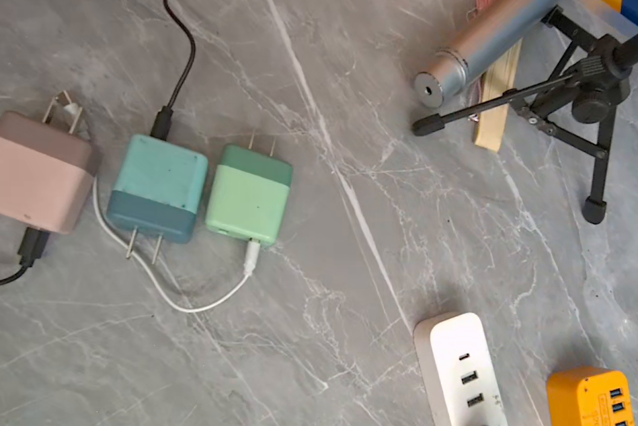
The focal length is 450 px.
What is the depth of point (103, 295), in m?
0.246
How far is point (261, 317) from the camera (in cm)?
27.5
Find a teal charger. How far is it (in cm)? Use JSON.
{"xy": [159, 184], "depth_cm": 23.8}
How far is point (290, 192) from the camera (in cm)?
29.0
